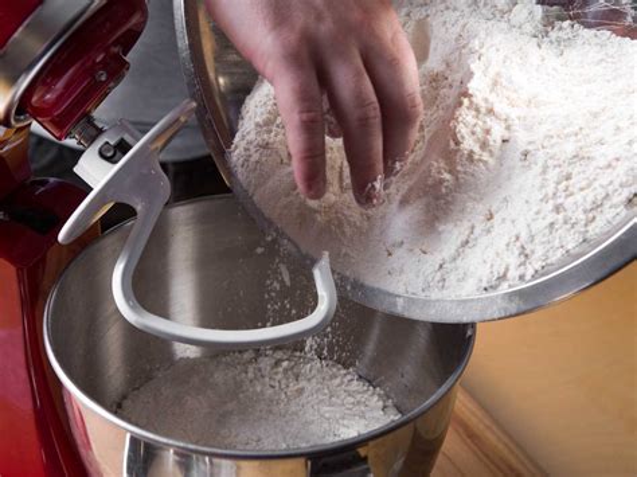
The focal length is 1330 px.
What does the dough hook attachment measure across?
96 mm
